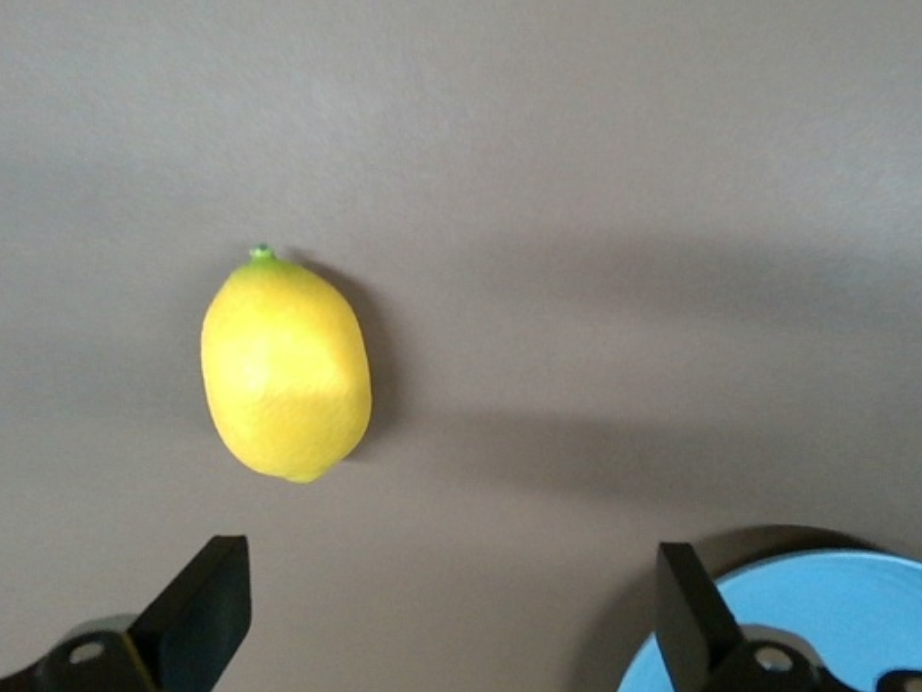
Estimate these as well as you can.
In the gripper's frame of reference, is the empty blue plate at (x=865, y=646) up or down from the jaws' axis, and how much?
down: 0.101 m
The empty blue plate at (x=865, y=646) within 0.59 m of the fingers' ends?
yes
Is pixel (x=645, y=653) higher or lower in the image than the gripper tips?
lower
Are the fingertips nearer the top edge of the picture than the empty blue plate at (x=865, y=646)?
yes
